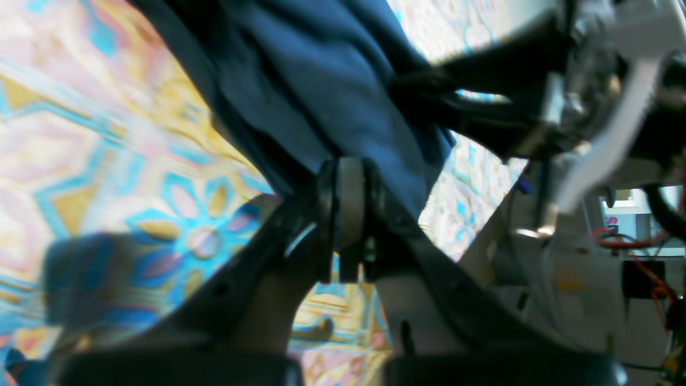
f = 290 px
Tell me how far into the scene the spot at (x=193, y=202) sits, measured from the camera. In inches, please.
6.1
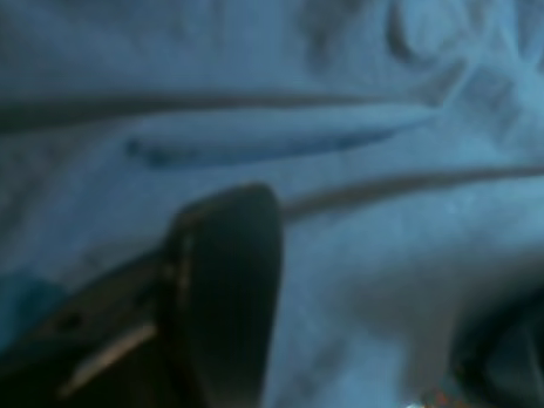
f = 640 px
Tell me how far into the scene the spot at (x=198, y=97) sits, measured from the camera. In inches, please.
8.8
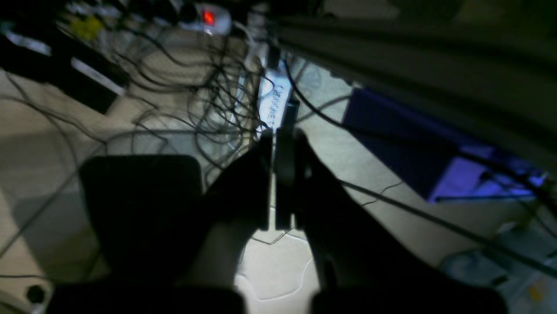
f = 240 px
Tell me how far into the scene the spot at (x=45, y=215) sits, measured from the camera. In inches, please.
11.2
